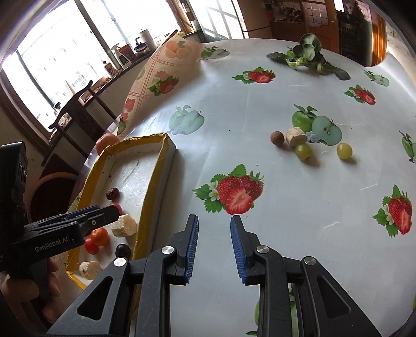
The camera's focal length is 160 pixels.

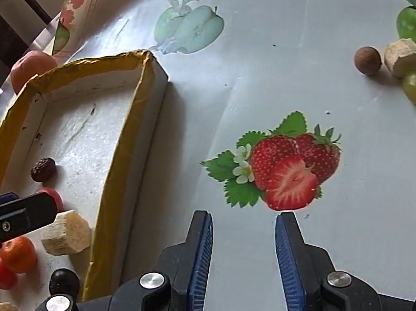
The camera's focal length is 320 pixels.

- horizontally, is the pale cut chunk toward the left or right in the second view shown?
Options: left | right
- left
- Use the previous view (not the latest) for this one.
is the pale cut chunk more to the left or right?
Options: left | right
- left
